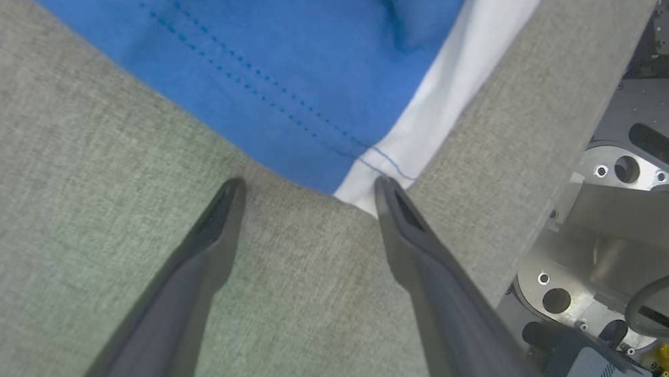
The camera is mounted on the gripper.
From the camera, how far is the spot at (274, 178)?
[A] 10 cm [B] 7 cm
A
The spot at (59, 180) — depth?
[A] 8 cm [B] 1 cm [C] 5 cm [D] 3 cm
A
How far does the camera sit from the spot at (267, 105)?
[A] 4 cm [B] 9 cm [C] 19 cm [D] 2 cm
B
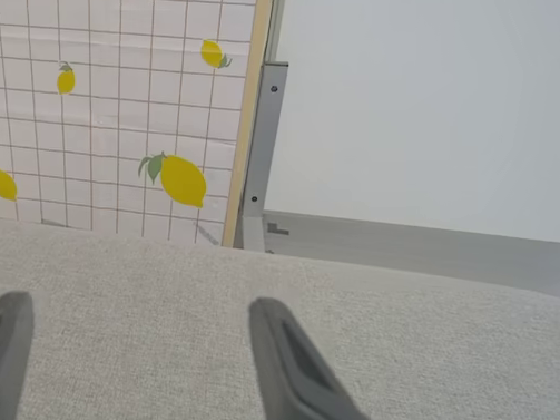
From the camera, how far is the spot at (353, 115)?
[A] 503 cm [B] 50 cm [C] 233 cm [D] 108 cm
D
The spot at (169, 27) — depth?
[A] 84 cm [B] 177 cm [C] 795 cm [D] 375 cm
A
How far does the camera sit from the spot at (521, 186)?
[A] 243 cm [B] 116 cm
B
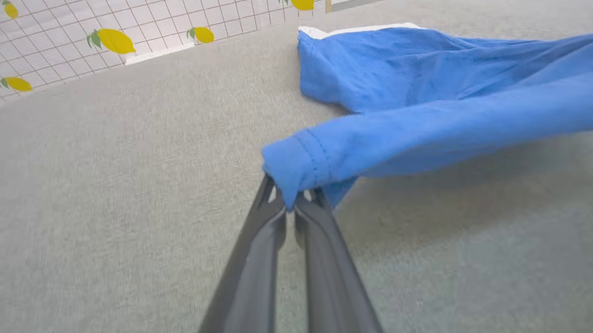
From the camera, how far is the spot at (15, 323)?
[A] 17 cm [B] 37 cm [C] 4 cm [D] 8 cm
A
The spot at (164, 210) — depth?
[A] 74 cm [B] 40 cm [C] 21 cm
C
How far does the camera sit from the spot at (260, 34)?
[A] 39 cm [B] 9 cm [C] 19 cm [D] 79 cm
A
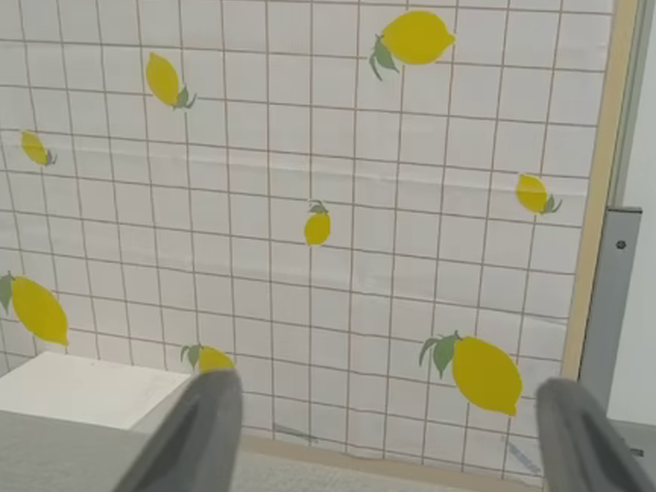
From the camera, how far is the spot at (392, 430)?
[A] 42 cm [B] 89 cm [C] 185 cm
B
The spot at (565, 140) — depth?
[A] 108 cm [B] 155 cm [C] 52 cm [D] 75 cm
D
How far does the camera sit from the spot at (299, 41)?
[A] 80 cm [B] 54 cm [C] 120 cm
A
